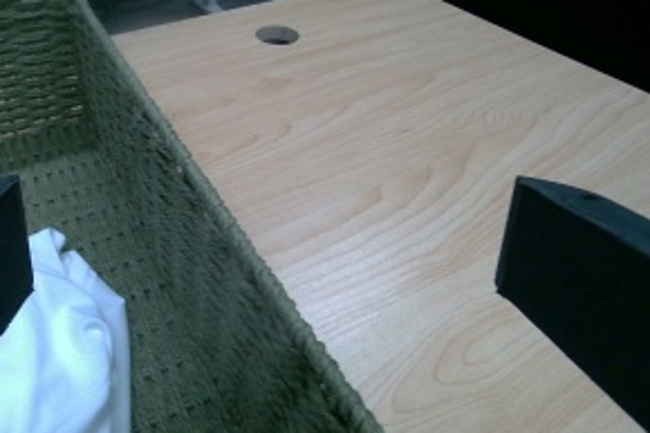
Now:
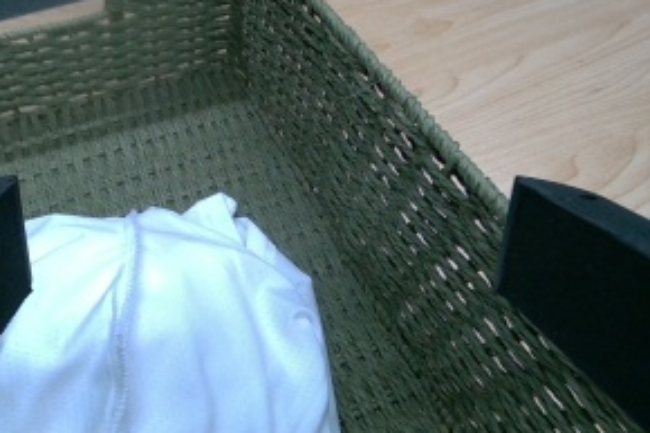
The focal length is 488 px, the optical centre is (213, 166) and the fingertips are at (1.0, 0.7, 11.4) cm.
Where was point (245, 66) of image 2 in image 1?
[93, 119]
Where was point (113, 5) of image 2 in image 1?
out of view
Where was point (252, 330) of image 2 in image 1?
[37, 339]
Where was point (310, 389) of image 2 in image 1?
[89, 391]
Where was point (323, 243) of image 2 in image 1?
[146, 270]
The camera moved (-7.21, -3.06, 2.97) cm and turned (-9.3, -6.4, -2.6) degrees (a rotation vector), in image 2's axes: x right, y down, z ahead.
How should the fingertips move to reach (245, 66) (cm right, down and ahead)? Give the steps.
Same point in image 1: (93, 119)
Lens distortion: small
Without the rotation = (93, 119) rotated by (9.3, 6.4, 2.6) degrees = (151, 35)
Parallax in x = 151 - 245 = -94 px
Pixels from centre = 151 - 213 = -62 px
Depth = (focal length · move right - pixels from centre · move ahead) / parallax = (488 · (-7.21) - (-62) · 2.97) / (-94) = (-3518.48 - (-184.14)) / (-94) = -3334.34 / (-94) = 35.5 cm
Right of the camera = (x - centre x) · depth / focal length = (245 - 213) · 35.5 / 488 = 2.3 cm
Down from the camera = (y - centre y) · depth / focal length = (66 - 166) · 35.5 / 488 = -7.3 cm
From the fingertips = (right, down, depth) - fingertips = (2.3, -7.3, 35.5) - (1.0, 0.7, 11.4) = (1.3, -8.0, 24.1) cm
Between the fingers? no
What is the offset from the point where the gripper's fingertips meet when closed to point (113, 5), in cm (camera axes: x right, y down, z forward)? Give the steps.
Same point in image 1: out of view, so can't triangulate
Depth by eye ≈ 31.3 cm
Right of the camera = (x - centre x) · depth / focal length = (113 - 213) · 31.3 / 488 = -6.4 cm
Down from the camera = (y - centre y) · depth / focal length = (5 - 166) · 31.3 / 488 = -10.3 cm
From the fingertips = (right, down, depth) - fingertips = (-6.4, -10.3, 31.3) - (1.0, 0.7, 11.4) = (-7.4, -11.0, 19.9) cm
Between the fingers? no
